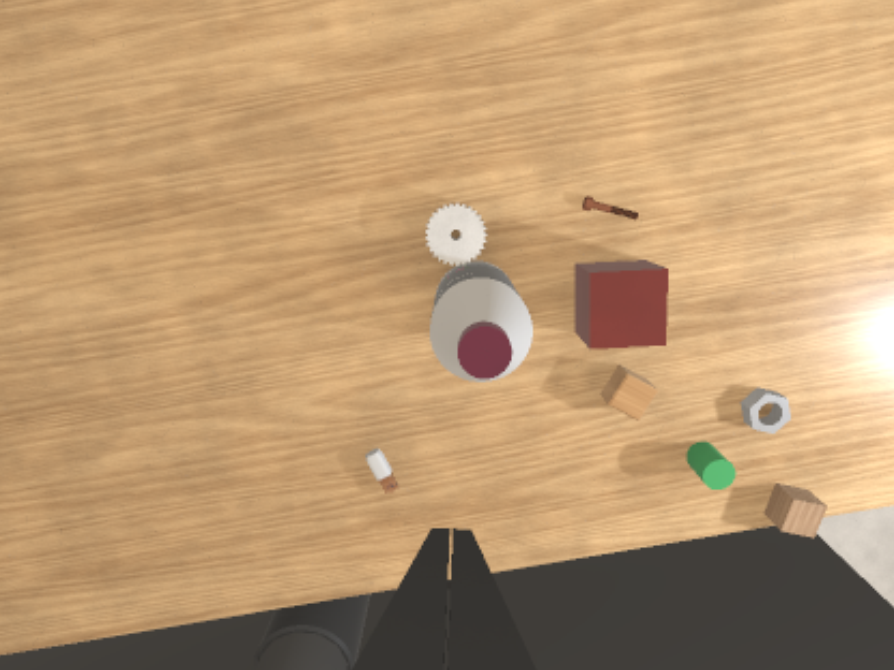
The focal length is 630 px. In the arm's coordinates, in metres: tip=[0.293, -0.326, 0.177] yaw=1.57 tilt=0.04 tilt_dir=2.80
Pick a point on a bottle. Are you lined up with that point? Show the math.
Bottle: at (482, 312)
Going straight down, the gripper lands at: (453, 329)
Error right in the picture ~ 0.016 m
Error up in the picture ~ 0.011 m
Picture right, in the arm's axes = (cos(yaw), sin(yaw)) = (cos(1.57), sin(1.57)) = (0.001, 1.000)
Picture up, in the arm's axes = (-sin(yaw), cos(yaw)) = (-1.000, 0.001)
Move = error right * picture right + error up * picture up = 0.016 * (0.001, 1.000) + 0.011 * (-1.000, 0.001) = (-0.011, 0.016) m
Target = tip + move = (0.293, -0.326) + (-0.011, 0.016) = (0.282, -0.310) m
Length of the move = sqrt((-0.011)**2 + 0.016**2) = 0.019 m
Lined up (within 0.02 m)? 0.019 < 0.02, so yes
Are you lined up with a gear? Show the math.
Gear: at (467, 235)
Going straight down, the gripper lands at: (453, 329)
Error right in the picture ~ 0.008 m
Error up in the picture ~ 0.047 m
Picture right, in the arm's axes = (cos(yaw), sin(yaw)) = (cos(1.57), sin(1.57)) = (0.001, 1.000)
Picture up, in the arm's axes = (-sin(yaw), cos(yaw)) = (-1.000, 0.001)
Move = error right * picture right + error up * picture up = 0.008 * (0.001, 1.000) + 0.047 * (-1.000, 0.001) = (-0.047, 0.008) m
Target = tip + move = (0.293, -0.326) + (-0.047, 0.008) = (0.246, -0.318) m
Length of the move = sqrt((-0.047)**2 + 0.008**2) = 0.048 m
Lined up (within 0.02 m)? 0.048 >= 0.02, so no
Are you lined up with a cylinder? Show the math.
Cylinder: at (710, 464)
Going straight down, the gripper lands at: (453, 329)
Error right in the picture ~ 0.211 m
Error up in the picture ~ -0.125 m
Picture right, in the arm's axes = (cos(yaw), sin(yaw)) = (cos(1.57), sin(1.57)) = (0.001, 1.000)
Picture up, in the arm's axes = (-sin(yaw), cos(yaw)) = (-1.000, 0.001)
Move = error right * picture right + error up * picture up = 0.211 * (0.001, 1.000) + (-0.125) * (-1.000, 0.001) = (0.125, 0.211) m
Target = tip + move = (0.293, -0.326) + (0.125, 0.211) = (0.418, -0.115) m
Length of the move = sqrt(0.125**2 + 0.211**2) = 0.245 m
Lined up (within 0.02 m)? 0.245 >= 0.02, so no
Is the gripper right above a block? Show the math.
Block: at (622, 303)
Going straight down, the gripper lands at: (453, 329)
Error right in the picture ~ 0.121 m
Error up in the picture ~ 0.006 m
Picture right, in the arm's axes = (cos(yaw), sin(yaw)) = (cos(1.57), sin(1.57)) = (0.001, 1.000)
Picture up, in the arm's axes = (-sin(yaw), cos(yaw)) = (-1.000, 0.001)
Move = error right * picture right + error up * picture up = 0.121 * (0.001, 1.000) + 0.006 * (-1.000, 0.001) = (-0.006, 0.121) m
Target = tip + move = (0.293, -0.326) + (-0.006, 0.121) = (0.287, -0.205) m
Length of the move = sqrt((-0.006)**2 + 0.121**2) = 0.121 m
Lined up (within 0.02 m)? 0.121 >= 0.02, so no
